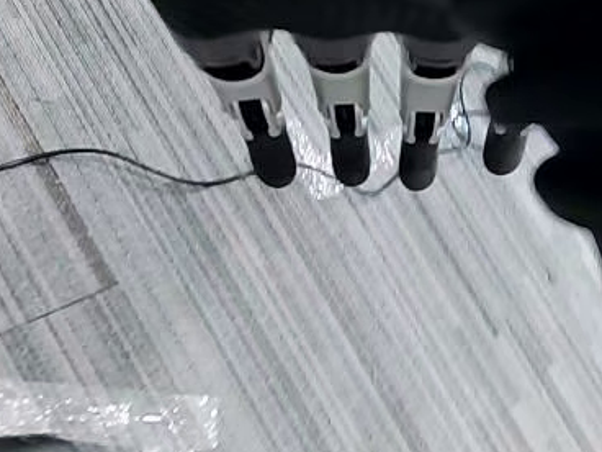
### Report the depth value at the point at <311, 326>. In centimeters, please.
66 cm

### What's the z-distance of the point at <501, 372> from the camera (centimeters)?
73 cm

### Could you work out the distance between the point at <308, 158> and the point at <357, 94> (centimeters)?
58 cm

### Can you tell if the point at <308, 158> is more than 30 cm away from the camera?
yes

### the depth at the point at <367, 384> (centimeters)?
66 cm

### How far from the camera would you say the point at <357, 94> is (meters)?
0.15 m

